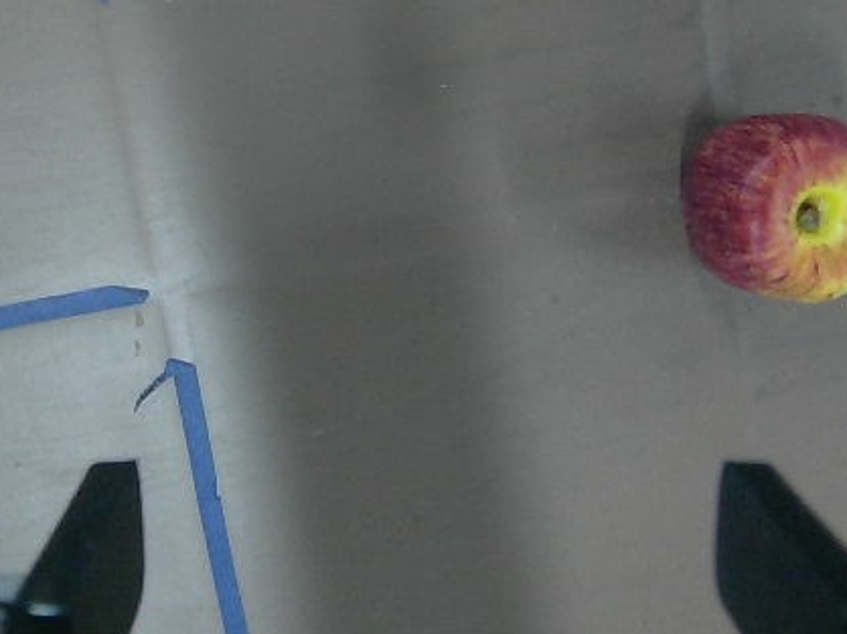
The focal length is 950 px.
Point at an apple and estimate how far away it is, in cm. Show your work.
Position in the image: (783, 189)
Edge pixels: (785, 114), (785, 298)
Apparent span = 298 − 114 = 184 px
Physical span ≈ 6.7 cm
Depth = focal length × physical span ÷ apparent span = 950 × 6.7 ÷ 184 = 34.6 cm
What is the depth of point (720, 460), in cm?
42.0
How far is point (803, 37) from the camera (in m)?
0.386
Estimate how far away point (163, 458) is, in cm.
40.3
